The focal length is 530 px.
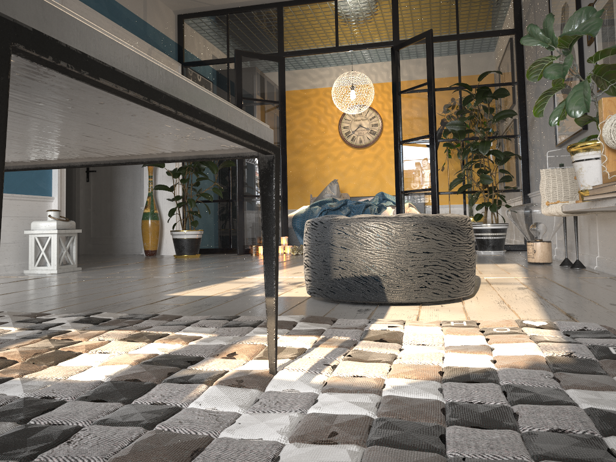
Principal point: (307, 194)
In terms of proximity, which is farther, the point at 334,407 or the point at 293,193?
the point at 293,193

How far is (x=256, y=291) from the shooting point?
8.37 ft

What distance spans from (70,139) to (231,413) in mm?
512

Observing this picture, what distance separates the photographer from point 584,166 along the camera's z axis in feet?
8.02

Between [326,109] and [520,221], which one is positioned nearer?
[520,221]

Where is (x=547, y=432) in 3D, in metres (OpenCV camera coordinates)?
(0.33, 0.33, 0.73)

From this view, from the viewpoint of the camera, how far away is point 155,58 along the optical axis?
6.06m

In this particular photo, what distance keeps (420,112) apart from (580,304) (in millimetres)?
3919

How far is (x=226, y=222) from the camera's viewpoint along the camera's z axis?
640 cm

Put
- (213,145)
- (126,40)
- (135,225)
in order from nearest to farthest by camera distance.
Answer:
(213,145), (126,40), (135,225)

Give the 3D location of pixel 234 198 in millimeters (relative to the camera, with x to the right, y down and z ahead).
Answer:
(-884, 50, 6388)

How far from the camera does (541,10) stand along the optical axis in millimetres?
4695

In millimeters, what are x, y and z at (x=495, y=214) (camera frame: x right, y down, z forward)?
(1999, 212, 5678)

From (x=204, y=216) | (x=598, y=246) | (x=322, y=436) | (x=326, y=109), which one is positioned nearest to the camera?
(x=322, y=436)

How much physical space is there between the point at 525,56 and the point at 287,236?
10.6ft

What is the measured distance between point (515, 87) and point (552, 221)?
2487mm

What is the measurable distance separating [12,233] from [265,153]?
3662 millimetres

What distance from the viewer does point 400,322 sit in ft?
5.15

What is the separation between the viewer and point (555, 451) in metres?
0.66

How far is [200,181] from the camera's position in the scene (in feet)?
21.3

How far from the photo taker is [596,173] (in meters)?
2.41

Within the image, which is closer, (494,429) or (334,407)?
(494,429)

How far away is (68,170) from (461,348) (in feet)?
22.5
